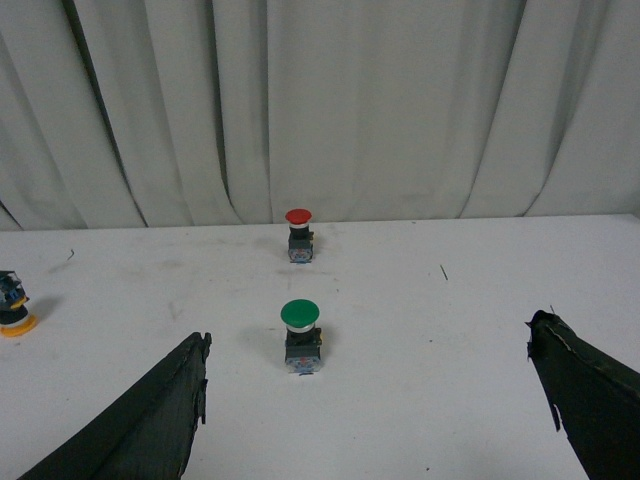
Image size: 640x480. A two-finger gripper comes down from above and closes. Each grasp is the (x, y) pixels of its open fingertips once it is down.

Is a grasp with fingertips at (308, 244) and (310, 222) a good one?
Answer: Yes

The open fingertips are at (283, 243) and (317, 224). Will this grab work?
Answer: Yes

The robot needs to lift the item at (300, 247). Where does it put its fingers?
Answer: [[280, 233], [319, 232]]

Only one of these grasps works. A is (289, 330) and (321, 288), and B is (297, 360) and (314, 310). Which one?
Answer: B

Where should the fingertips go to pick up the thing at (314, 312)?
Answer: [[272, 334], [330, 332]]

